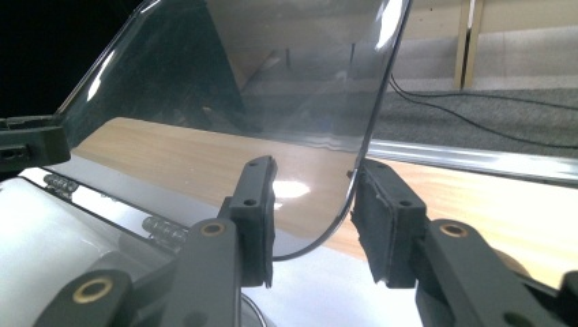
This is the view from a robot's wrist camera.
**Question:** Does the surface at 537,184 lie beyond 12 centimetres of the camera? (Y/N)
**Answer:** Y

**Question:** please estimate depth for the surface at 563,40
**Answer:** 125.0 centimetres

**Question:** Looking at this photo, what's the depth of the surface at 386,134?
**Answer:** 120.8 centimetres

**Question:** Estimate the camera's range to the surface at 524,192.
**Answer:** 20.8 centimetres

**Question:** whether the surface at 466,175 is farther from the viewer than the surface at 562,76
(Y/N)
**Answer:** N

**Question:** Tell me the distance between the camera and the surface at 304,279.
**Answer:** 18.8 centimetres

